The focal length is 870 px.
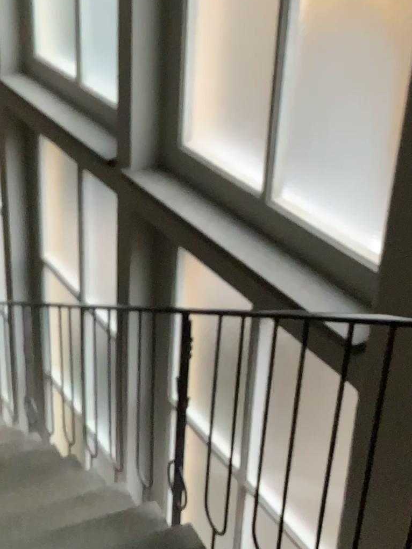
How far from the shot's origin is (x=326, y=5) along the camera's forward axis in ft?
8.62

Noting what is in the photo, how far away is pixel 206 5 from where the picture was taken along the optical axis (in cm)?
346

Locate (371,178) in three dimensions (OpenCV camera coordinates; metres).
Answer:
(0.50, -0.29, 2.64)

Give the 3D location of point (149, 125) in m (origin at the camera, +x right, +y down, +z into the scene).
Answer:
(-0.23, -0.62, 3.55)

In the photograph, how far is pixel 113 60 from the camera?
4.23 m

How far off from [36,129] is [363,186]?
7.78ft

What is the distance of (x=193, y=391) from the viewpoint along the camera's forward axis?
2950 mm

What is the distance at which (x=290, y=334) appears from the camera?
7.76 feet

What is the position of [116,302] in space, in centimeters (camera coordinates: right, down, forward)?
(-39, 12, 375)

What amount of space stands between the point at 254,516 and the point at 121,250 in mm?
1783

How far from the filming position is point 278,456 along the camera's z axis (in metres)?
2.36

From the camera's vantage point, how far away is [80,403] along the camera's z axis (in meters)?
4.11

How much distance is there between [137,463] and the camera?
3.50 m

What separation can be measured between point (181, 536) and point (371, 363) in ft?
3.49

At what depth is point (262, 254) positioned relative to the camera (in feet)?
9.77
